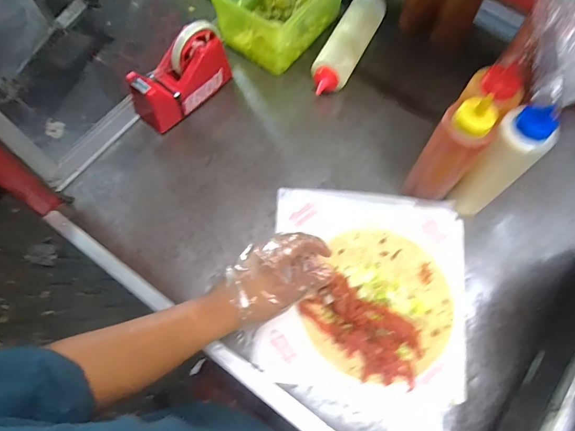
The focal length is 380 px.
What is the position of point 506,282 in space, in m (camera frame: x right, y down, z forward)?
(0.310, 0.095, 0.523)

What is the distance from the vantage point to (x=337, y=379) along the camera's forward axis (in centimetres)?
46.8

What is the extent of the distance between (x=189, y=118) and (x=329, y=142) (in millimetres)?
229

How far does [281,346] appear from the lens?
0.471m

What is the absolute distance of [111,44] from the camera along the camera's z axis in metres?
2.099

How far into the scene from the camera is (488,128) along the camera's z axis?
40.1cm

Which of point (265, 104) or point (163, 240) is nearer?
point (163, 240)

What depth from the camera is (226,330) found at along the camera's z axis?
42.9 cm

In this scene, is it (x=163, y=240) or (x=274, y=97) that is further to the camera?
(x=274, y=97)

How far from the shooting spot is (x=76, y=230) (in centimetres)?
54.4

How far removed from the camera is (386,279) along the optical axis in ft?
1.712

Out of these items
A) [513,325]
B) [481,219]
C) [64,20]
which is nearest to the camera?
[513,325]

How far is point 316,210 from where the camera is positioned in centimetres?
54.6

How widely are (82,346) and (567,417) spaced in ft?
1.641

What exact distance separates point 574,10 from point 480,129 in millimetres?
119

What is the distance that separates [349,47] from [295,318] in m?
0.431

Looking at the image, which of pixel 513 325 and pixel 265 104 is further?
pixel 265 104

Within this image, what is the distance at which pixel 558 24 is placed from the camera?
32.3cm

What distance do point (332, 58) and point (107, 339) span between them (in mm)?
515

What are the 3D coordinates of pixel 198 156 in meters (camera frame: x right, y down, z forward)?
(-0.138, -0.089, 0.598)

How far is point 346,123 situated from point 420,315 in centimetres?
32.9

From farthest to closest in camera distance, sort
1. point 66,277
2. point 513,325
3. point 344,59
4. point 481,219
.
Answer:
1. point 66,277
2. point 344,59
3. point 481,219
4. point 513,325

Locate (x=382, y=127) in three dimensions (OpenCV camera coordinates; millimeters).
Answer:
(156, -143, 631)
